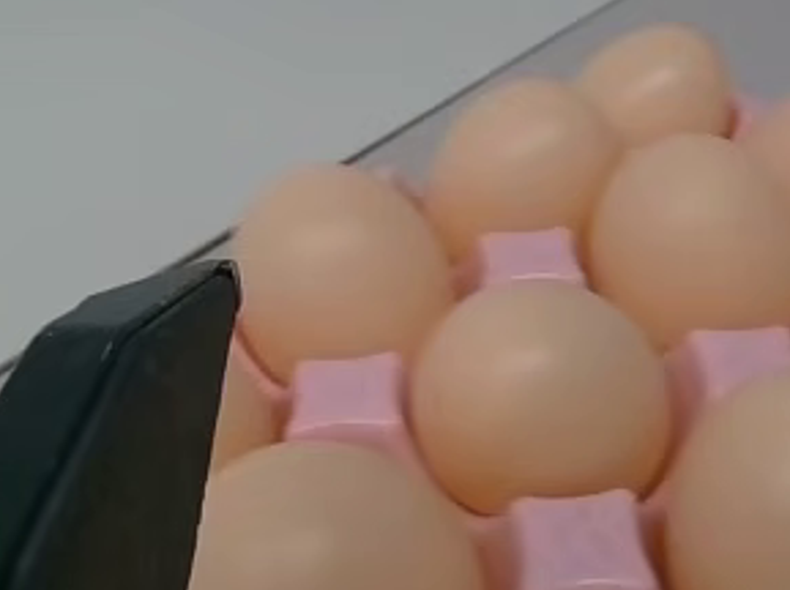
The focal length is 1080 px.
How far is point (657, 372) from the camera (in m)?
0.17
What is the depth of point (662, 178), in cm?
19.4
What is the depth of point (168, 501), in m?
0.08
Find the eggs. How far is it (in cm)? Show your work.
Location: (539, 397)
Opposite edges: (411, 411), (665, 372)
Size in the image = √((665 − 411)² + (411 − 372)²) = 257 px
Actual size ≈ 3.9 cm
Depth = focal length × actual size / size in the image = 1080 × 3.9 / 257 = 16.4 cm
